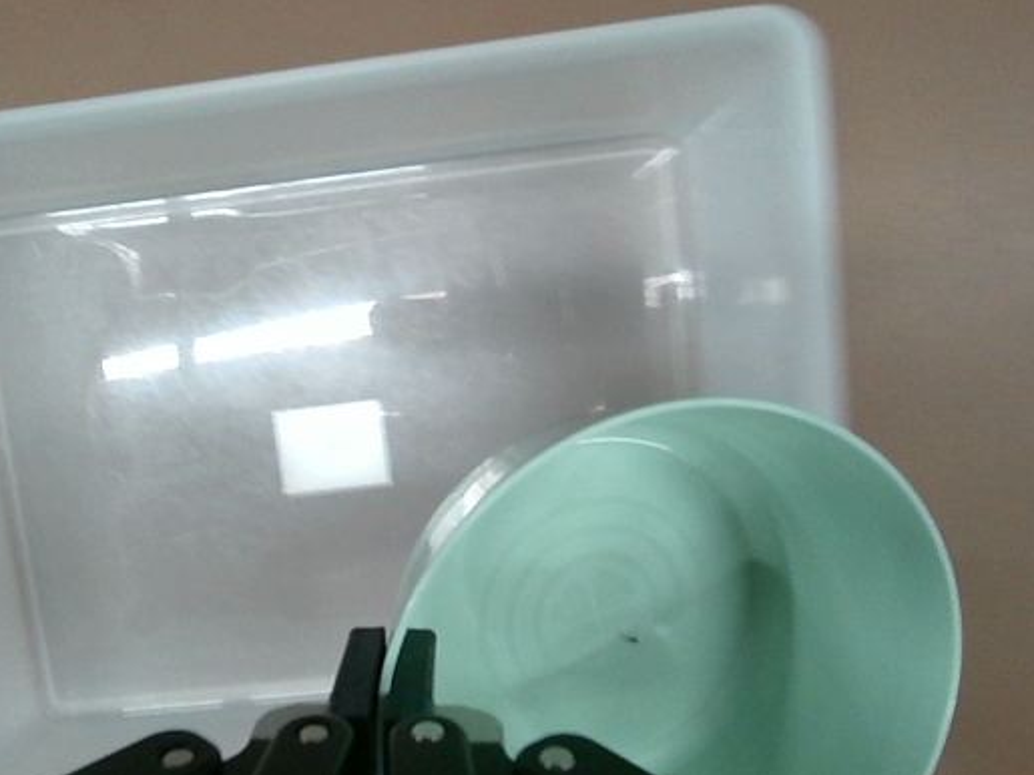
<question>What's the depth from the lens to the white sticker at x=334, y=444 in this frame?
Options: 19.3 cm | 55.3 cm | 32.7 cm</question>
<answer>32.7 cm</answer>
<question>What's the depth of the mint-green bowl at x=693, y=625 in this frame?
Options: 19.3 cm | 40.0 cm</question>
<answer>19.3 cm</answer>
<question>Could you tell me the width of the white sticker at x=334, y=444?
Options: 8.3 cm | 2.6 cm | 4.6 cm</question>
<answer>4.6 cm</answer>
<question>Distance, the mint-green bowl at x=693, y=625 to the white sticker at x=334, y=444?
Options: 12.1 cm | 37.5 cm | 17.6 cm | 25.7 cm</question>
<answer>17.6 cm</answer>
